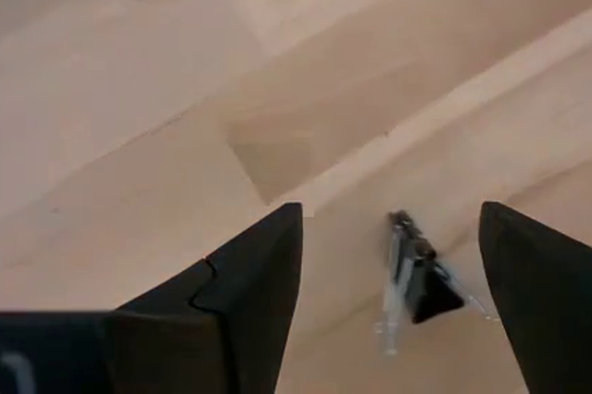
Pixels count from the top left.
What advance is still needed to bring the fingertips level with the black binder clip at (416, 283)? 3.0 cm
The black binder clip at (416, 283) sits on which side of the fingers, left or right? right
